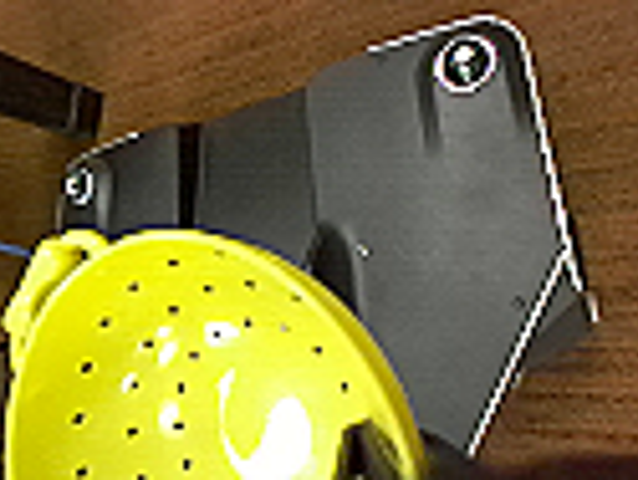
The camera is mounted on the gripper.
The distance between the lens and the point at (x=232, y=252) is 5 in.
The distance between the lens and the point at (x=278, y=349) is 6 in.
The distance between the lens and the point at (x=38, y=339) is 5 in.
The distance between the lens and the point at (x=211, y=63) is 31 in.
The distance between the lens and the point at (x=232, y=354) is 6 in.
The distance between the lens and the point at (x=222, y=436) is 6 in.
